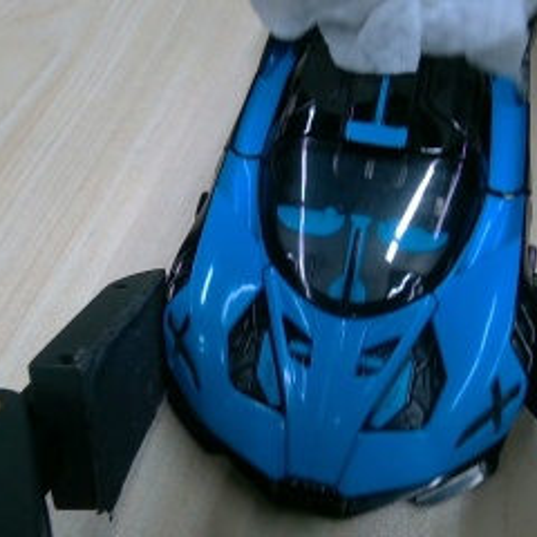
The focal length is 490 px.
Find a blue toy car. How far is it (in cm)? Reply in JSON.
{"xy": [350, 327], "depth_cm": 7.6}
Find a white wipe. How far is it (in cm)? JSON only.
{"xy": [379, 32], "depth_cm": 8.5}
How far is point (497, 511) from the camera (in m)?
0.092
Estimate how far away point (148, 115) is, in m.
0.142
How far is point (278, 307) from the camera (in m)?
0.078
